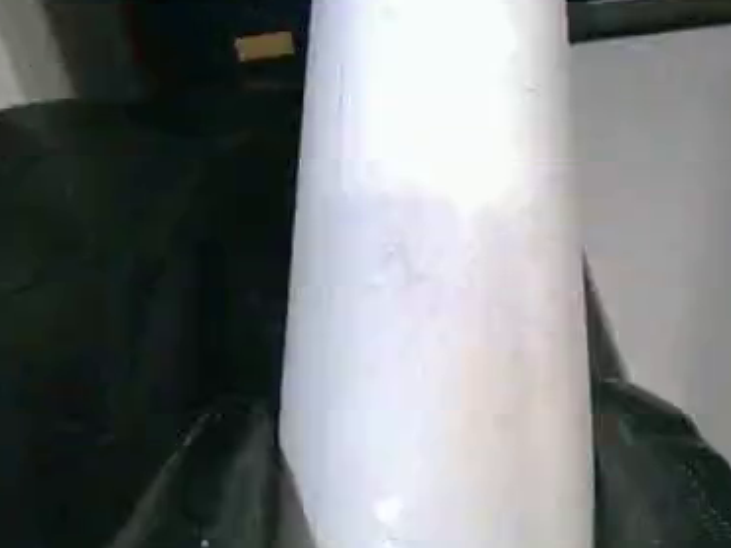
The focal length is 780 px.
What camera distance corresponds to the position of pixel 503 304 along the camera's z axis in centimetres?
9.1

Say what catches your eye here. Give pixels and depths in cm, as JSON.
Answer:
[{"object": "loose leg", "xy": [434, 371], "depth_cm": 8.7}]

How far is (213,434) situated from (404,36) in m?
0.057

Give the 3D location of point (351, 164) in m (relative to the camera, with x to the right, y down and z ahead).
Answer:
(-0.002, -0.014, 0.102)

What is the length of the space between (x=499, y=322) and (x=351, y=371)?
0.018 metres

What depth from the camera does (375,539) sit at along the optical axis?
0.081 meters

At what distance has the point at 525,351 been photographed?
90 millimetres

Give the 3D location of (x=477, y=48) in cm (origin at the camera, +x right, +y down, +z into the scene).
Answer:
(1.4, -2.9, 10.3)

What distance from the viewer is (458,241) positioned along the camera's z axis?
0.093 meters

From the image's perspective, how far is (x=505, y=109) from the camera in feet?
0.330

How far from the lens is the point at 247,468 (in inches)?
3.32

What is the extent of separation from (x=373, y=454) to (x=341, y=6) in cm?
6.4

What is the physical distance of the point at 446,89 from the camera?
0.330 ft

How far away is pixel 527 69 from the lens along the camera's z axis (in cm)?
10.4
